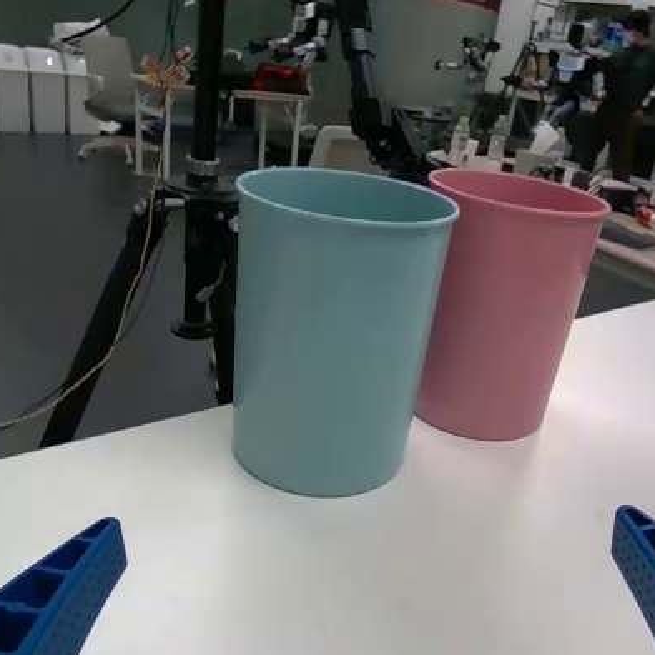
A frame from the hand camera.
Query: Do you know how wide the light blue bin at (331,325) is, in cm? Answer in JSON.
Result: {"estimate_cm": 14.3}
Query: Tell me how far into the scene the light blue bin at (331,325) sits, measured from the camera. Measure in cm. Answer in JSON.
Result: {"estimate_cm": 43.7}
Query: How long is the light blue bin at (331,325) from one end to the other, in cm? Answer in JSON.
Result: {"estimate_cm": 26.7}
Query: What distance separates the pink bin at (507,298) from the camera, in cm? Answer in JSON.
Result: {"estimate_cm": 55.0}
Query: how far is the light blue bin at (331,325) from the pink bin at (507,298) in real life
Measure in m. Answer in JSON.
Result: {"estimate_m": 0.183}
